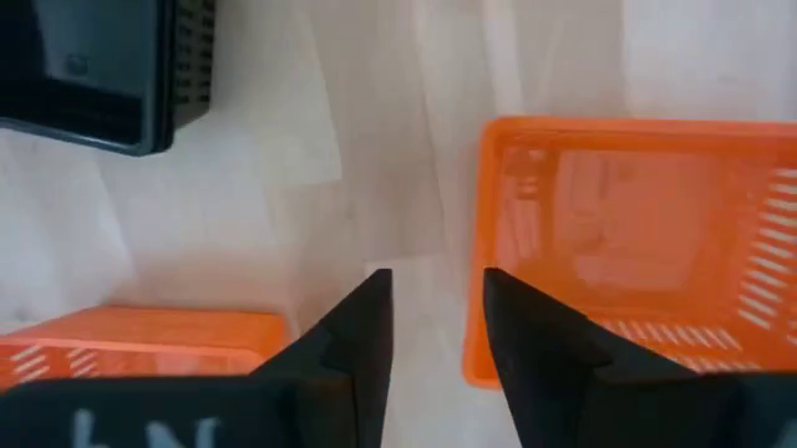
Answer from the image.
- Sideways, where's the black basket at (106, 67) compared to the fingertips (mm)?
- From here, 158mm left.
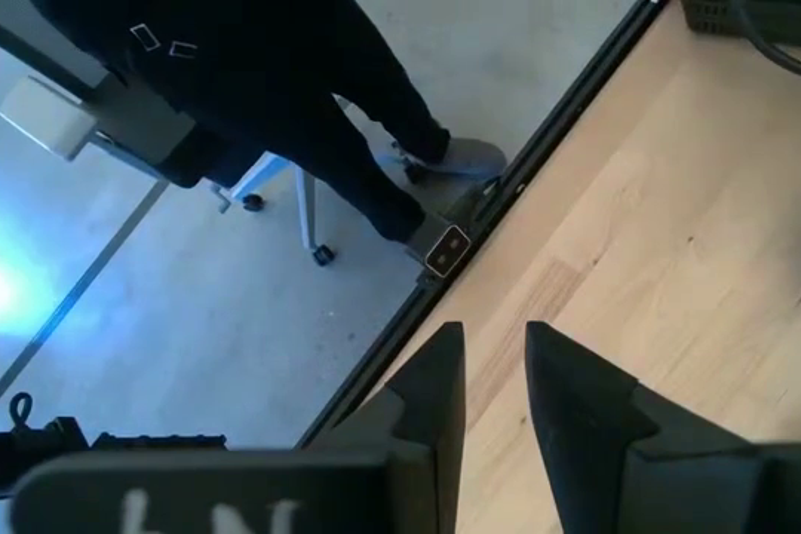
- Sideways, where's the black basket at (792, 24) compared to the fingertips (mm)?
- From here, 259mm right.
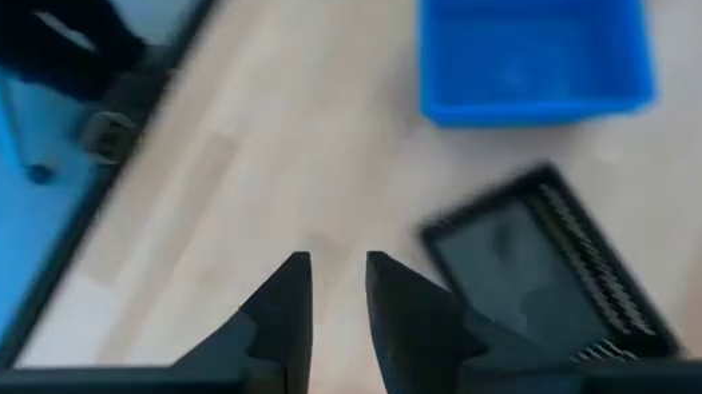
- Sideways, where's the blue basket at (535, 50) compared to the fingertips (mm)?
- From here, 197mm right.
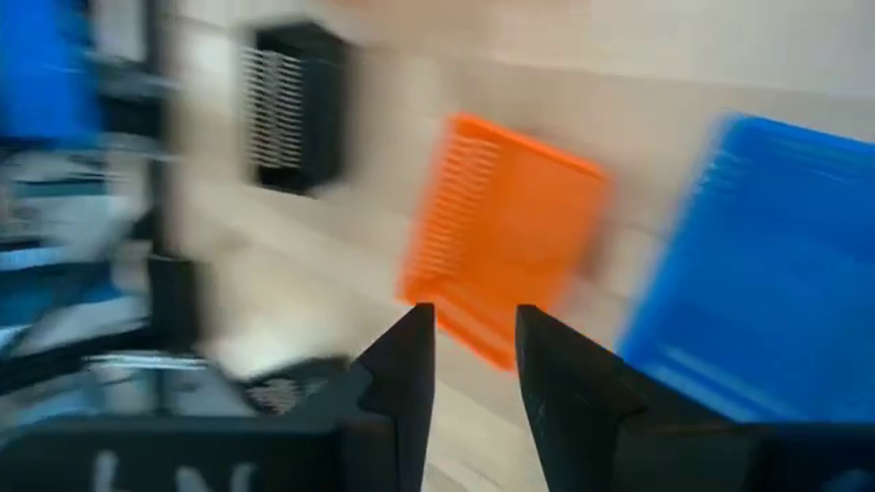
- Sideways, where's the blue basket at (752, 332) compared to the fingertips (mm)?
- From here, 181mm right.
